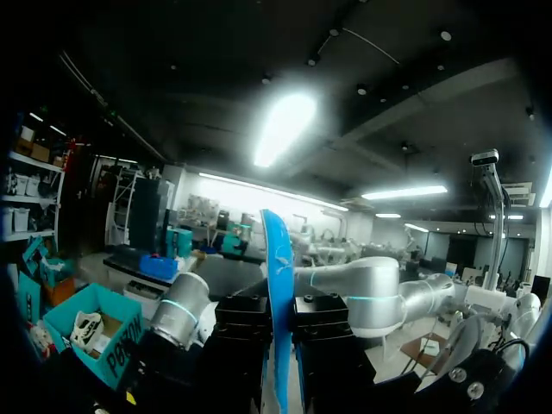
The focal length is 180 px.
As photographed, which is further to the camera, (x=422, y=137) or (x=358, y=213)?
(x=358, y=213)

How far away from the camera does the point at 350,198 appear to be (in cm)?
567.8

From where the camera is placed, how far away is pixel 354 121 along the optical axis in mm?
2427

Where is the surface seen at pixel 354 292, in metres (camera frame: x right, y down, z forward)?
(0.156, 0.172, 0.344)

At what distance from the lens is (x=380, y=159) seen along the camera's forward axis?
3.215m

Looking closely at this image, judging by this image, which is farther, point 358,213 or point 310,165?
point 358,213

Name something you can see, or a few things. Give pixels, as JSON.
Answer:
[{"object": "insole", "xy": [278, 294]}]

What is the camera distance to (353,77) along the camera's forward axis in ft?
5.525

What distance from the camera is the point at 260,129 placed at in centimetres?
351.9

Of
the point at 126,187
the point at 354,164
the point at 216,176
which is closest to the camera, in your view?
the point at 126,187

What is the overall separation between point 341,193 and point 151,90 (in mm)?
6065

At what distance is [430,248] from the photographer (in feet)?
17.099

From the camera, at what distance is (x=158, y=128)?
3.463m

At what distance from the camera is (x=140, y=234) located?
4.554ft

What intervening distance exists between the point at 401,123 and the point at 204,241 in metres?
5.996

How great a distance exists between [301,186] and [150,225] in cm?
496.8

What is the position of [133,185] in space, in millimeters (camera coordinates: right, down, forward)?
(-3115, -564, 2870)

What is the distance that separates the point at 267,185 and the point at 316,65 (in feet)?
14.654
